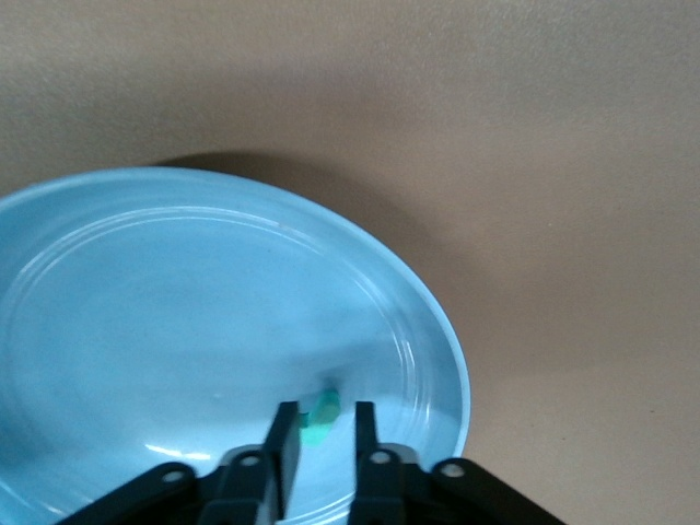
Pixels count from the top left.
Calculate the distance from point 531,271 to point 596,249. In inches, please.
About 1.0 in.
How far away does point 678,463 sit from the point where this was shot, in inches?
About 8.6 in.
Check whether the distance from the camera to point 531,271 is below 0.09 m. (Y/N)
N.
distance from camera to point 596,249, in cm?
About 16.1 cm.
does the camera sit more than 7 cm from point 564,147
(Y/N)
Y.
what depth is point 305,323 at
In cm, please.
About 16.1 cm.
